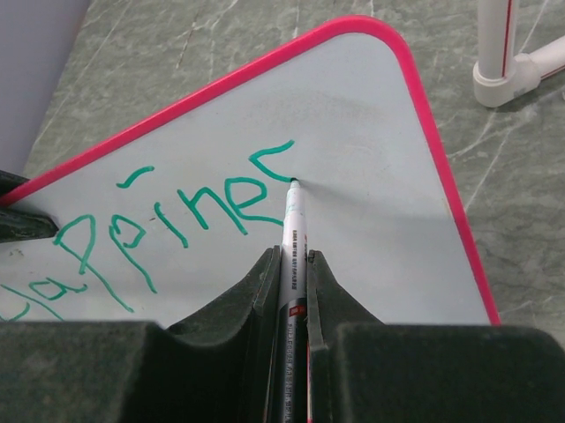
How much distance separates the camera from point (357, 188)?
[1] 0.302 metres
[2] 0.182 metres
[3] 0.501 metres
[2]

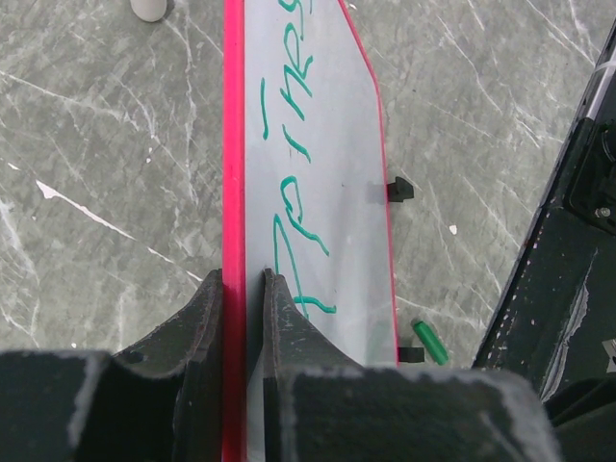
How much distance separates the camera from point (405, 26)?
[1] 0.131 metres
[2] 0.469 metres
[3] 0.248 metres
[2]

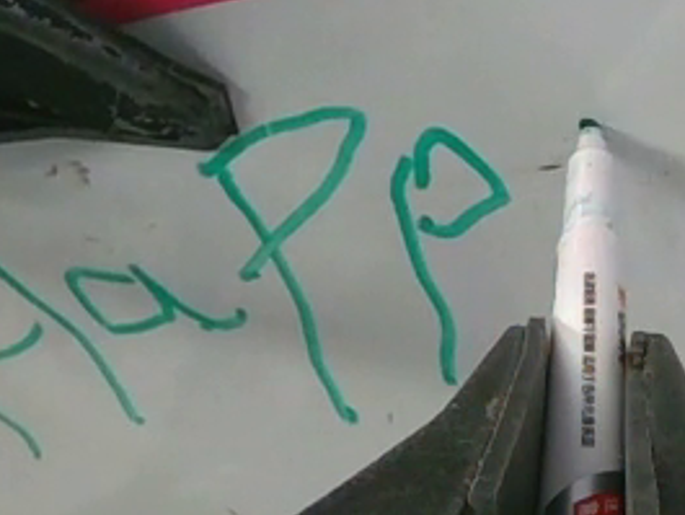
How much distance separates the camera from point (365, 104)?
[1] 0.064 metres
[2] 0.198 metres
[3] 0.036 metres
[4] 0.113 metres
[2]

